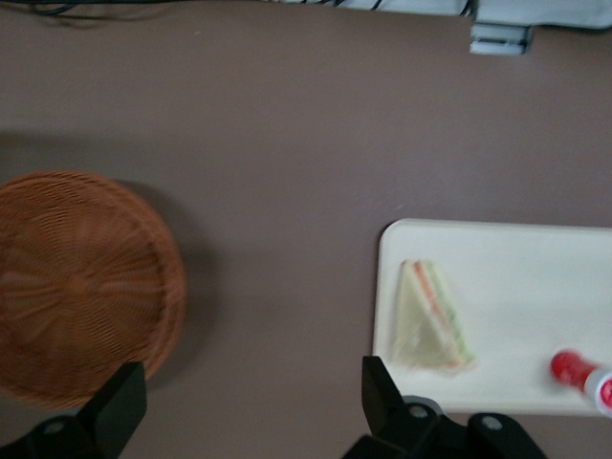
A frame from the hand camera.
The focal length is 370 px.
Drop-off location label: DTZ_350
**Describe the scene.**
A round woven basket sits on the left and a pale tray on the right of a plain surface. The tray holds a sandwich wedge and a red and white object. Black gripper parts show along the bottom edge, and cables run along the top.

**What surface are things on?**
A plain brownish-grey surface

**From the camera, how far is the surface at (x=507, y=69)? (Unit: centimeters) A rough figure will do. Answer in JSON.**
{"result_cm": 51}

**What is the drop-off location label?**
DTZ_350

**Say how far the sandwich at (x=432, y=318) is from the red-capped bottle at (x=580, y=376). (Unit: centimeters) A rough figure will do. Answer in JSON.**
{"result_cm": 20}

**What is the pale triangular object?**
It is a wedge-shaped sandwich with orange and green filling.

